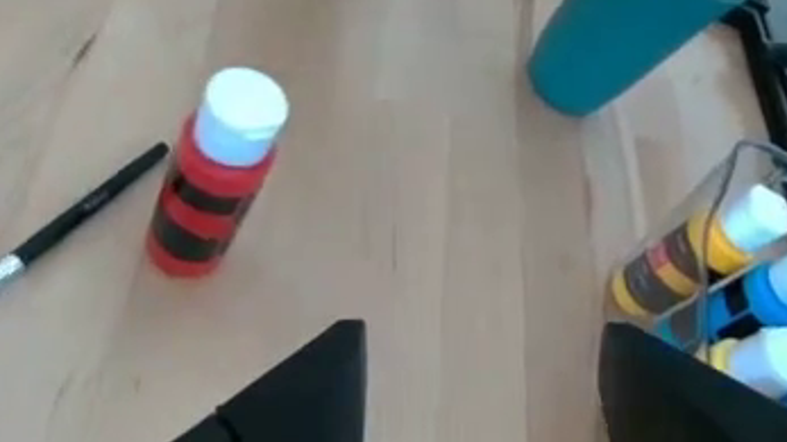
In the wrist camera image, does the white cap at (x=243, y=114) need to be moved right or left to be at the teal cup?
Answer:
Right.
Which vertical direction in the frame gets the teal cup over to the white cap at (x=243, y=114)?
Answer:
Down.
The white cap at (x=243, y=114) is fixed. To meet it, should the teal cup go farther from the camera or closer to the camera? Reply with one of those two words.
Answer:
Closer.
